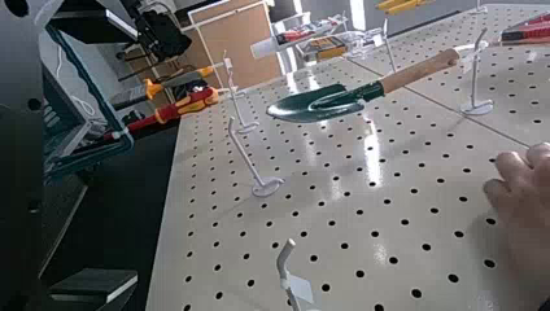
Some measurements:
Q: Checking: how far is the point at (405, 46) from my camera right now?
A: ~23.9 in
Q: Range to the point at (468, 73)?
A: ~17.0 in
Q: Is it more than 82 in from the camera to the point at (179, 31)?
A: yep
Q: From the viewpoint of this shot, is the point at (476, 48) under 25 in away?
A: yep
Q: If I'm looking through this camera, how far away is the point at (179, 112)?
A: ~17.0 in
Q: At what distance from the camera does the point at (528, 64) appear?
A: ~15.9 in
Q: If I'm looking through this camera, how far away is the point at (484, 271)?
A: ~7.8 in
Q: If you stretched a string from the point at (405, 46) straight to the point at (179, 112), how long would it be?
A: ~19.4 in
